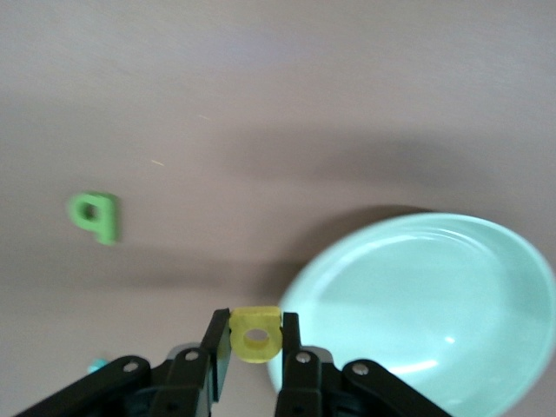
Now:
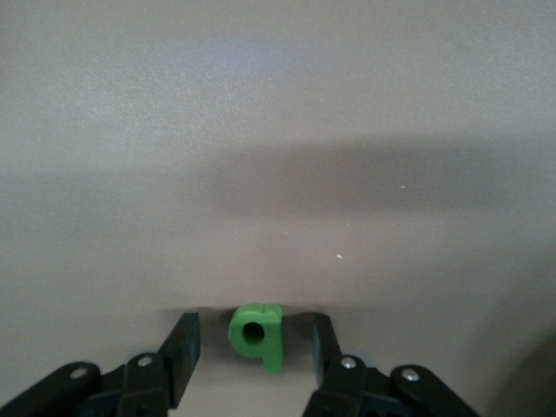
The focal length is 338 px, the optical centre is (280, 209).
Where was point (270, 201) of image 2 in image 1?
[109, 116]
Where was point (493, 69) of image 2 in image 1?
[270, 43]
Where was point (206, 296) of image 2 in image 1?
[59, 184]
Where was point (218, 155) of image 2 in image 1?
[68, 75]
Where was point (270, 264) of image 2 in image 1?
[109, 164]
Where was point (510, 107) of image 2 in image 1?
[281, 72]
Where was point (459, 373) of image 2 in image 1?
[244, 258]
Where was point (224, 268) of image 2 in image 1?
[73, 164]
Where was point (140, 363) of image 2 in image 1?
on the gripper
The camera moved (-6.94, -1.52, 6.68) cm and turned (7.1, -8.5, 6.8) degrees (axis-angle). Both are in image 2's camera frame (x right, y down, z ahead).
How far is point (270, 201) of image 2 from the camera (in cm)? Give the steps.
In image 1: (109, 116)
Lens distortion: small
With the camera's turn undone = (109, 116) rotated by (-7.1, 8.5, -6.8) degrees = (164, 180)
Shift in x = 164 - 270 = -106 px
Pixels from centre = 164 - 280 = -116 px
Depth = (focal length × move right - pixels from centre × move ahead) / shift = (338 × (-6.94) - (-116) × 6.68) / (-106) = (-2345.72 - (-774.88)) / (-106) = -1570.84 / (-106) = 14.8 cm
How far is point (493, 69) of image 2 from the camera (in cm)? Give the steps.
In image 1: (270, 43)
Lens distortion: small
With the camera's turn undone = (270, 43) rotated by (-7.1, 8.5, -6.8) degrees = (303, 91)
Shift in x = 303 - 493 = -190 px
Pixels from centre = 303 - 280 = 23 px
Depth = (focal length × move right - pixels from centre × move ahead) / shift = (338 × (-6.94) - 23 × 6.68) / (-190) = (-2345.72 - 153.64) / (-190) = -2499.36 / (-190) = 13.2 cm
